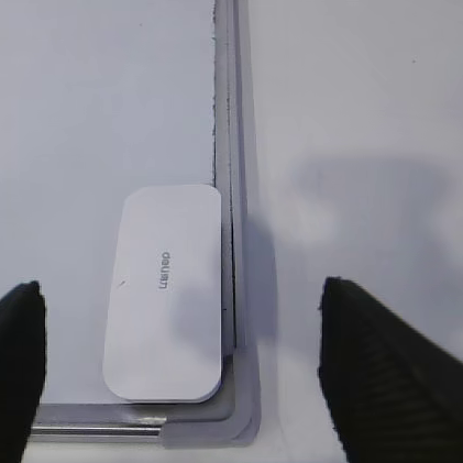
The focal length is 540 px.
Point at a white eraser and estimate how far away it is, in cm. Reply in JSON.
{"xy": [166, 291], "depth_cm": 29.0}
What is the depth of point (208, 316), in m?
0.280
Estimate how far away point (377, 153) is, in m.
0.377
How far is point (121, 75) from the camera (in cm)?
44.5
